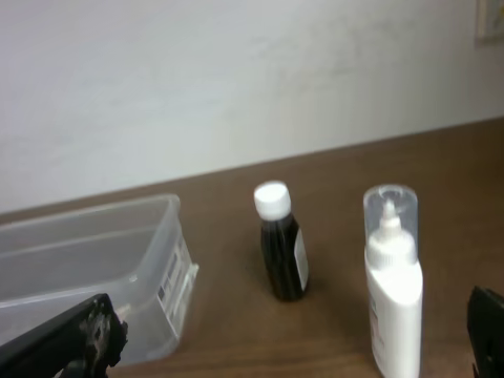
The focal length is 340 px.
Can you see if the container at 26,267 is left of the fingertips? (Y/N)
=> Y.
How far ahead of your fingertips is the bottle at 284,251, counting only the way the gripper faces? Measure in millimeters.
=> 178 mm.
Compute the depth of the container at 26,267 in camera coordinates. Measure in millimeters.
=> 397 mm.
how far is the bottle at 284,251 off the gripper centerline, left or right? Measure in millimeters.
=> Right by 5 mm.
